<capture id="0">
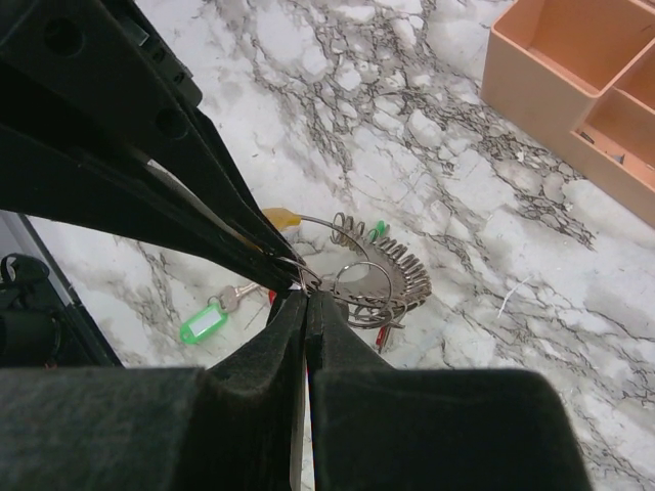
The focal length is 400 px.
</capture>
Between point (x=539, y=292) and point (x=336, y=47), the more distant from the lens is point (x=336, y=47).
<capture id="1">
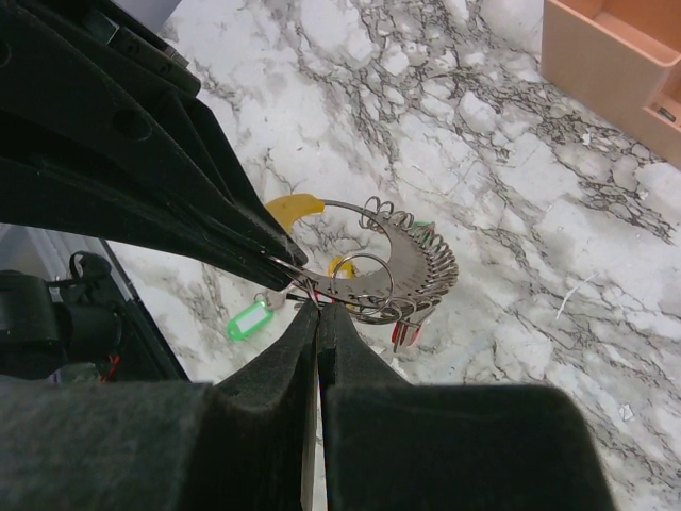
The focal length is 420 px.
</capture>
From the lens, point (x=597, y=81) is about 0.271 m away.
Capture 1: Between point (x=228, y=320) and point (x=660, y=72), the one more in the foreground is point (x=660, y=72).
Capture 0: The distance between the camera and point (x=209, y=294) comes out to 0.387 m.
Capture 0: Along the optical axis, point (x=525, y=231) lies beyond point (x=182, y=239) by 0.193 m.
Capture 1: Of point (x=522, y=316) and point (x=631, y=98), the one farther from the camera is point (x=522, y=316).
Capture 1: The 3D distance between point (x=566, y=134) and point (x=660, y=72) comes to 0.089 m.
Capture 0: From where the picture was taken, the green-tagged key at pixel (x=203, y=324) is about 0.373 m away.
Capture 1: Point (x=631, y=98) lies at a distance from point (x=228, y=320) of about 0.367 m.
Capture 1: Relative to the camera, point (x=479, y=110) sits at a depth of 0.339 m.
